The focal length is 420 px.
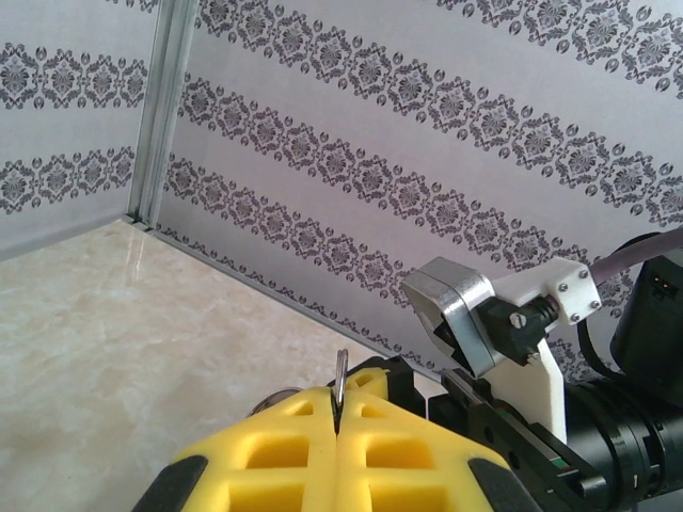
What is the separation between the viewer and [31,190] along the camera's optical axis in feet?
1.760

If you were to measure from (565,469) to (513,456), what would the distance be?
0.019 meters

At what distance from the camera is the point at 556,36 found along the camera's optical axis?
0.490m

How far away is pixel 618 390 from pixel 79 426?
40.0cm

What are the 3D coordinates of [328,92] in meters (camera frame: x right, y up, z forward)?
(-0.009, 0.236, 0.592)

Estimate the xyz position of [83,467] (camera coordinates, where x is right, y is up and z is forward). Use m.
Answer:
(-0.201, -0.167, 0.333)

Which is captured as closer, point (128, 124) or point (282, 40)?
point (282, 40)

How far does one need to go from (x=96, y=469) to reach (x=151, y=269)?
302 mm

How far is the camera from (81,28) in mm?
502

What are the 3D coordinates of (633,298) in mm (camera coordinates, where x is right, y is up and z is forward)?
(132, -17, 184)

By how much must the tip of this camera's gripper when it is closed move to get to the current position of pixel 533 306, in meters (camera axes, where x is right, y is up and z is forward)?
(0.072, 0.017, 0.060)

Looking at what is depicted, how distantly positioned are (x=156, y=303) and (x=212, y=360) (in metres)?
0.114

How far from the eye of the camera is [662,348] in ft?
0.566

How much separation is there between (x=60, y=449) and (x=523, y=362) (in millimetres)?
365

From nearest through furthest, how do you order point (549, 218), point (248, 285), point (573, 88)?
point (573, 88)
point (549, 218)
point (248, 285)

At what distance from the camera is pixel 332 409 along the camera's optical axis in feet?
0.265

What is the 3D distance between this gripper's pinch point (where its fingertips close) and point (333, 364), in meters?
0.467

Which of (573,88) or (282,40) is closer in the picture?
(573,88)

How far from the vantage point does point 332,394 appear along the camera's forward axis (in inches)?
3.45

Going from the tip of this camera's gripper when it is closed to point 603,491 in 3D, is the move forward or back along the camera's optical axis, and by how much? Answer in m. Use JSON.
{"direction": "forward", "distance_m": 0.049}

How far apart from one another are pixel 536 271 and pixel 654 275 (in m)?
0.055

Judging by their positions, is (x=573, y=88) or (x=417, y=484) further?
(x=573, y=88)

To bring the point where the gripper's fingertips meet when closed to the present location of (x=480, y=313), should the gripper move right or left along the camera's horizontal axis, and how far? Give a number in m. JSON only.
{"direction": "right", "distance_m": 0.055}

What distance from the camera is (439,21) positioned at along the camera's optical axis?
0.522 metres

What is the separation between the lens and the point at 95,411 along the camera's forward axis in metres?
0.378

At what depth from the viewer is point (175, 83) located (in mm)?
646

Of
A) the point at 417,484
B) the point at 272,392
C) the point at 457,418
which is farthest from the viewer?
the point at 272,392
